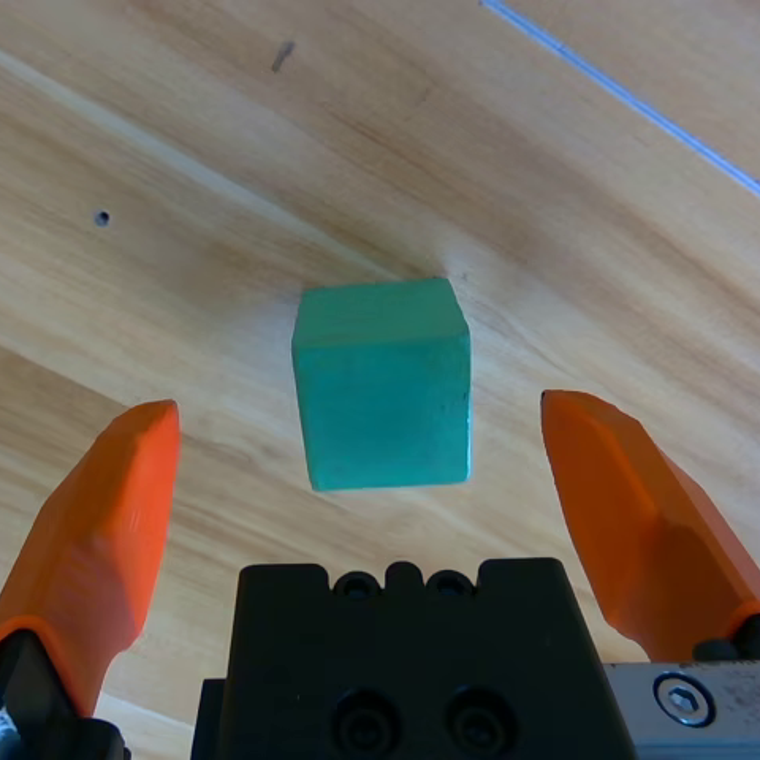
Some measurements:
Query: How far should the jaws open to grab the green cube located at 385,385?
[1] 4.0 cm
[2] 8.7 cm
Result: 1
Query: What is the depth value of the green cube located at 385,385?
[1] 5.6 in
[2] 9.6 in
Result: 1
